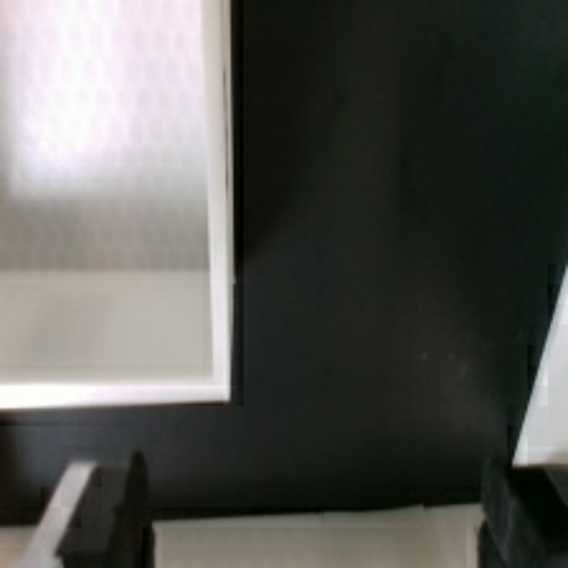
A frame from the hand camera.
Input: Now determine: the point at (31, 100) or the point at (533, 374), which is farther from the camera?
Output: the point at (533, 374)
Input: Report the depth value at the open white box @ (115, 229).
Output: 15.0 cm
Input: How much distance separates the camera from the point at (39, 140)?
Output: 13.9 cm
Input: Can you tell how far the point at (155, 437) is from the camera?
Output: 17.8 cm
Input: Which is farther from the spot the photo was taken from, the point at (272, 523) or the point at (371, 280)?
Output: the point at (272, 523)
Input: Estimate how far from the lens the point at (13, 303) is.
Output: 14.3 cm
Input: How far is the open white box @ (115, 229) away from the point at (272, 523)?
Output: 10.7 cm
